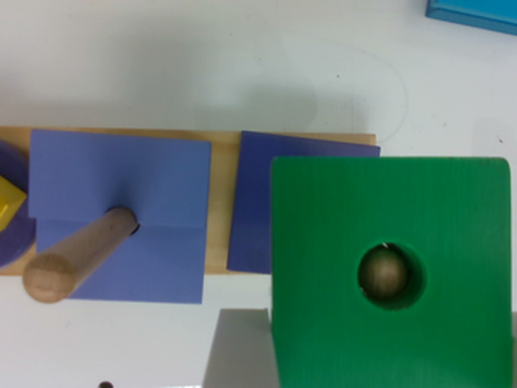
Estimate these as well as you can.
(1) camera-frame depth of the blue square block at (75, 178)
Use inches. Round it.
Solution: About 8 inches.
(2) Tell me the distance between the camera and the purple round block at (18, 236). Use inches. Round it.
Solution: About 10 inches.
